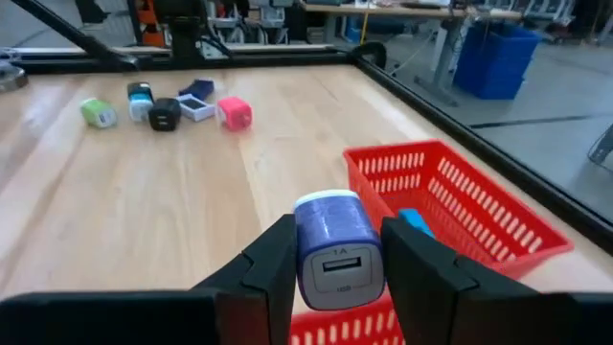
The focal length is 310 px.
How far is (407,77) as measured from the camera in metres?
3.348

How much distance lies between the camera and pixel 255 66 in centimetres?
66.8

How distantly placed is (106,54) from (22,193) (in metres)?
0.373

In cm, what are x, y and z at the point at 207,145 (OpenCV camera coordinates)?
(-12.9, -3.7, 39.6)

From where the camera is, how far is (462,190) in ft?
0.963

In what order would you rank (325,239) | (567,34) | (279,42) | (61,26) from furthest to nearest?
(567,34) > (279,42) > (61,26) > (325,239)

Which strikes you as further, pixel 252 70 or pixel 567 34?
pixel 567 34

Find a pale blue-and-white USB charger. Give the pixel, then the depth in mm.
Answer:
(333,243), 94 mm

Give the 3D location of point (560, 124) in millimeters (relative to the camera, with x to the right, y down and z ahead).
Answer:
(2145, -425, 2604)

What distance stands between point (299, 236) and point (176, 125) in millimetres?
375

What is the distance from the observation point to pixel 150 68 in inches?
23.67

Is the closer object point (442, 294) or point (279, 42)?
point (442, 294)

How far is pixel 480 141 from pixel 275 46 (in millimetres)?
546

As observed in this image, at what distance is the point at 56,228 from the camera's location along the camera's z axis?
0.877 feet

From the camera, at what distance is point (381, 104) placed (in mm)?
540

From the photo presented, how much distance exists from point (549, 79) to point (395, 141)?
4.376 metres

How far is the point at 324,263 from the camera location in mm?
95

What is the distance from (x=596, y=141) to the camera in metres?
2.376
